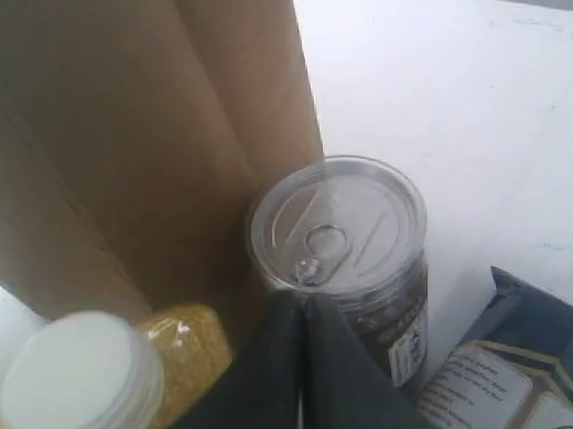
end effector tip to the can at pixel <337, 235> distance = 10.3 cm
the yellow bottle at pixel <95, 386> lateral offset = left 5.5 cm
